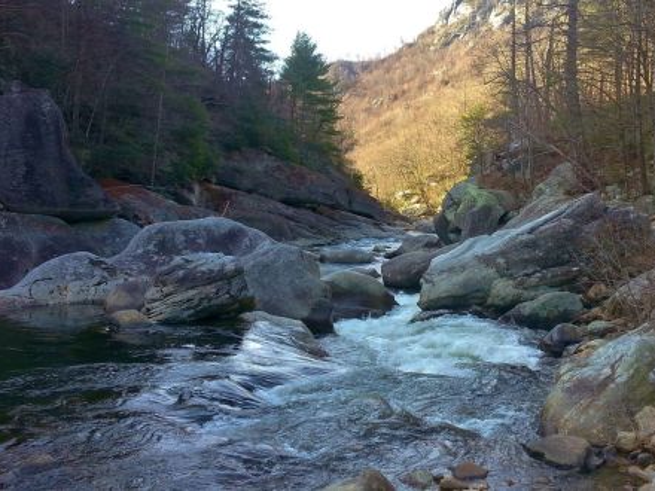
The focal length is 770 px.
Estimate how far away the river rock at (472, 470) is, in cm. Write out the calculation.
Endpoints: (451, 470), (489, 470)
Real size ≈ 28.3 cm
Size in pixels = 489 − 451 = 38 px
Depth = focal length × real size ÷ size in pixels = 770 × 28.3 ÷ 38 = 573.4 cm
